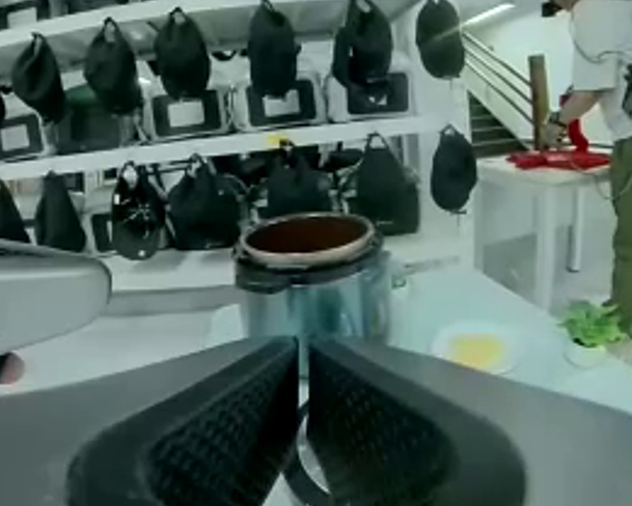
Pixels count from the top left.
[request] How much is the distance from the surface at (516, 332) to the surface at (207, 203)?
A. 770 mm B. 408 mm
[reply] A
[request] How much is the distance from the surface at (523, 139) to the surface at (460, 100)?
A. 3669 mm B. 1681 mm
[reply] A
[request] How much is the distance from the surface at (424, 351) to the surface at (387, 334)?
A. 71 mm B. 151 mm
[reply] A
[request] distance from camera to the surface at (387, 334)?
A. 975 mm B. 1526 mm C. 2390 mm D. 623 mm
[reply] D
